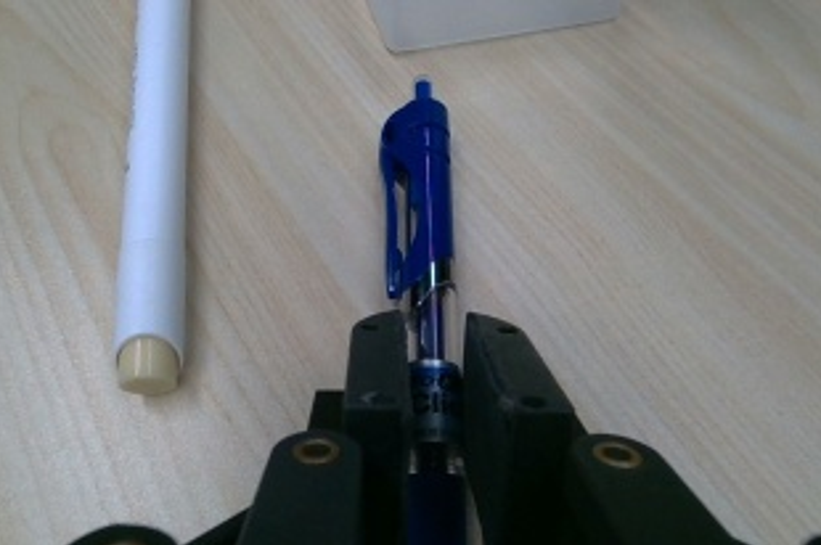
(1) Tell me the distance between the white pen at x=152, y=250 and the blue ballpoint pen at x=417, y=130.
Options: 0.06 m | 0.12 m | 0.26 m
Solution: 0.06 m
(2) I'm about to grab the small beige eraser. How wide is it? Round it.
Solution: 0.01 m
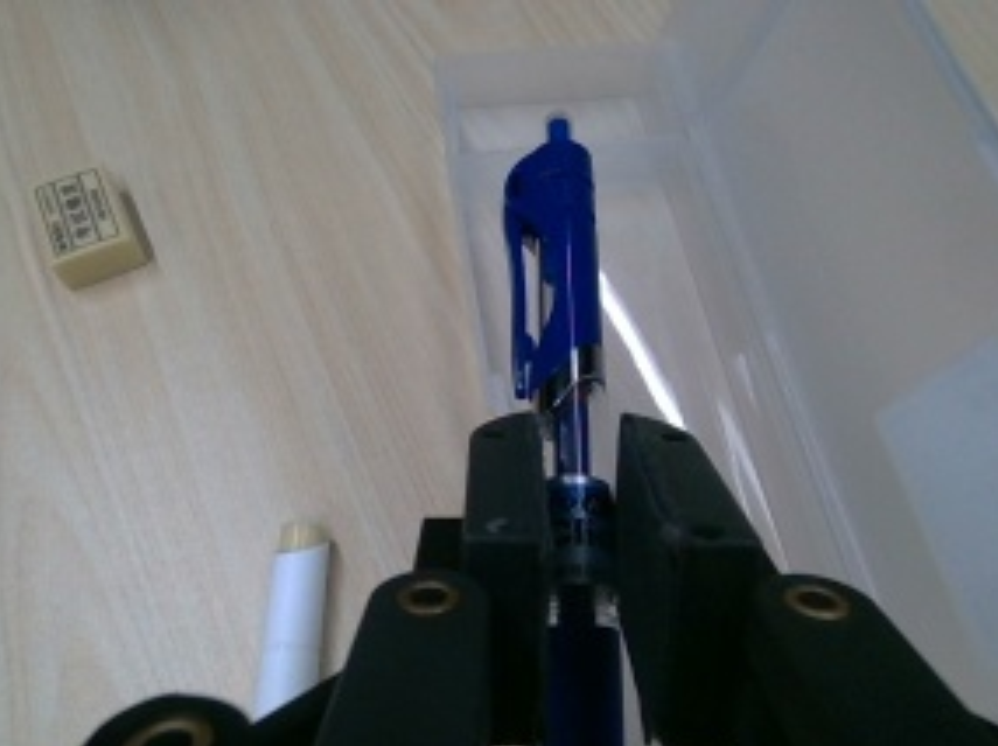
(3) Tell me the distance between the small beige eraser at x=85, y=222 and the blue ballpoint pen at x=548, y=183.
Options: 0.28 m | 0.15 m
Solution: 0.15 m
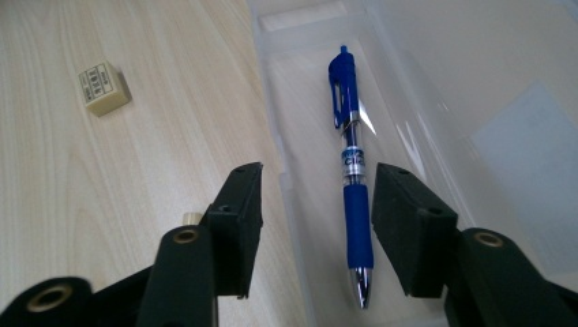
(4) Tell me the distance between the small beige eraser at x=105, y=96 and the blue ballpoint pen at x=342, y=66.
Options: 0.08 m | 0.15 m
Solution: 0.15 m
